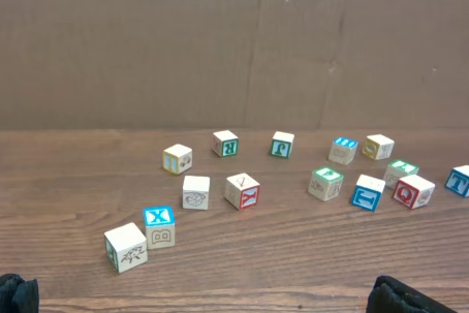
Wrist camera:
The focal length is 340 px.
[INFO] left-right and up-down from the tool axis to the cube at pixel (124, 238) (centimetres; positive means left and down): (6.2, 11.9)
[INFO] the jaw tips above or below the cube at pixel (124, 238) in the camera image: below
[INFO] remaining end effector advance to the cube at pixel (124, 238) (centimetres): 18.7
